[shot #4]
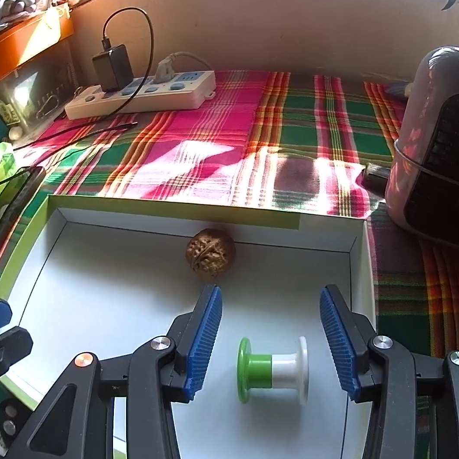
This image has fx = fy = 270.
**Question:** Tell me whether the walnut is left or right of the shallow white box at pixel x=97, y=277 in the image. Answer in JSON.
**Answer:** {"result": "right"}

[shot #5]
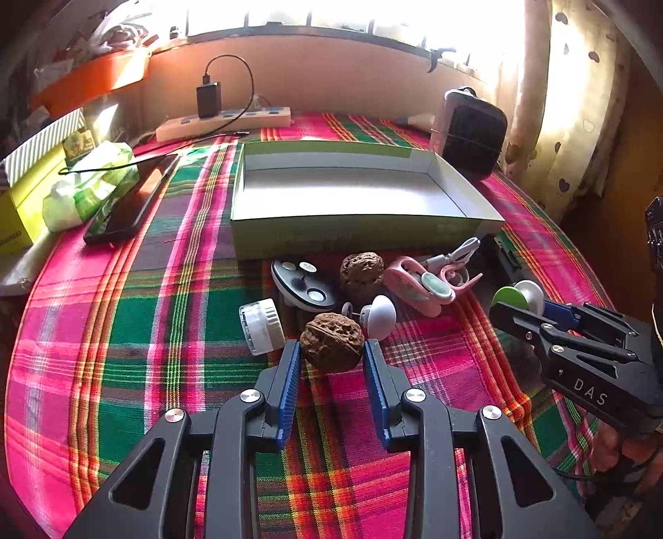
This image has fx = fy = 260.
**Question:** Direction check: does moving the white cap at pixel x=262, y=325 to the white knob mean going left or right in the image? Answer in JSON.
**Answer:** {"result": "right"}

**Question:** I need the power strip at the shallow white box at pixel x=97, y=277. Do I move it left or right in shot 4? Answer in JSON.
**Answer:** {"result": "left"}

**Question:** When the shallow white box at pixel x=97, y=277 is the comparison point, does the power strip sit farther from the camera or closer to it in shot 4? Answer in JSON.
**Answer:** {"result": "farther"}

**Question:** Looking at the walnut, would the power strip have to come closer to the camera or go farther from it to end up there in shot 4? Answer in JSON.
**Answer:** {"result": "closer"}

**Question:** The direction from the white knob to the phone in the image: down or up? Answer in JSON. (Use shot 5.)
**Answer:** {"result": "up"}

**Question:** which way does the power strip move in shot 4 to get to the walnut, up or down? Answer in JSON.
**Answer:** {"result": "down"}

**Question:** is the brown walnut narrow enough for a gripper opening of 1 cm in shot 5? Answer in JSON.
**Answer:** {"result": false}

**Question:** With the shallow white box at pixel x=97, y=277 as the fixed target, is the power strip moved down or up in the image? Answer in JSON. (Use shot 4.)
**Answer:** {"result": "down"}

